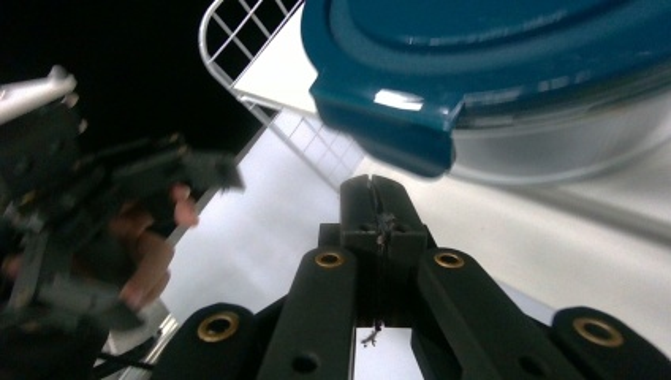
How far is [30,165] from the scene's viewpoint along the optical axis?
7.39 inches

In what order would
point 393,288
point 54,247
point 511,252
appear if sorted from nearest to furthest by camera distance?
point 393,288 < point 54,247 < point 511,252

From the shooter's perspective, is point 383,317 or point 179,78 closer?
point 383,317

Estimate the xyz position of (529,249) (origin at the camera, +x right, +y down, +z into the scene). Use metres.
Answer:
(0.162, 0.050, 0.285)

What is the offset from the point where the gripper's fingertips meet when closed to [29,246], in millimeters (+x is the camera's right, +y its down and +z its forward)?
(-160, 21, 56)

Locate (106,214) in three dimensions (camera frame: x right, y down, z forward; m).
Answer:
(-0.140, 0.015, 0.210)

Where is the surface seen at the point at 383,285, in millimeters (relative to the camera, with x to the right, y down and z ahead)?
(11, 22, 79)

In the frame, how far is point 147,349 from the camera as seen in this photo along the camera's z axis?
4.483 feet

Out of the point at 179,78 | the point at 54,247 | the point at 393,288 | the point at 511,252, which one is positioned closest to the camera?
the point at 393,288

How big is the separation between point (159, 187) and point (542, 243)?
29.3 cm

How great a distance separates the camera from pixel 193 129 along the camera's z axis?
567mm

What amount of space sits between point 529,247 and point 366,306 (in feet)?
0.845

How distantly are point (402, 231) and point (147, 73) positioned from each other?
561mm

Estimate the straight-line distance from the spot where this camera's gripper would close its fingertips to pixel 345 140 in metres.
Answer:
0.367

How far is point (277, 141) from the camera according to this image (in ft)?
1.799

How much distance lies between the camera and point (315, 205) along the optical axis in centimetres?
44.4

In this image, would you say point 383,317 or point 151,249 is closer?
point 383,317

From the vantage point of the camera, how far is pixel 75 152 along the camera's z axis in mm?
210

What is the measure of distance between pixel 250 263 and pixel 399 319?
0.393 metres

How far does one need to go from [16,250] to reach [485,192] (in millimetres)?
342

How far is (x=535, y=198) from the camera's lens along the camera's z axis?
30.1 centimetres

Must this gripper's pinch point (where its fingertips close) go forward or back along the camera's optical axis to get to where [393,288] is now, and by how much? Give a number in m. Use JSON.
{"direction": "back", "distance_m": 0.033}

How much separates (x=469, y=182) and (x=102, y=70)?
1.663 feet

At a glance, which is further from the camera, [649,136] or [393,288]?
[649,136]

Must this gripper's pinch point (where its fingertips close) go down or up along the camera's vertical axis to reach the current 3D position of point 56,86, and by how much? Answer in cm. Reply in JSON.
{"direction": "up", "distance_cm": 6.2}

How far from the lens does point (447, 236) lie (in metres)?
0.325

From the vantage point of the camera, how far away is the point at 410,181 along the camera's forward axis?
376mm
